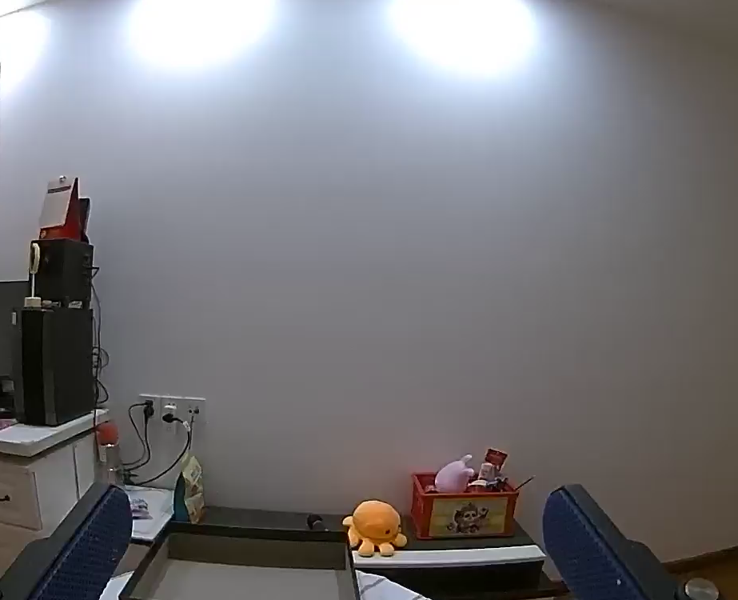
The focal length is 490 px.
**Note to self: check how much farther the spot at (507, 176) is from the camera than the low cabinet seen at (456, 557). Tell me briefly.**
Just about 44 cm.

**The spot at (507, 176) from the empty pink box seen at (248, 587), distance? Tell me briefly.**
Just about 159 cm.

**Compared with the empty pink box seen at (248, 587), is the spot at (48, 450) farther from the camera? Write 1 for yes and 0 for no.**
1

**Out of the spot at (179, 21) and the spot at (289, 547), which is closer in? Tell me briefly.**
The spot at (289, 547), it seems.

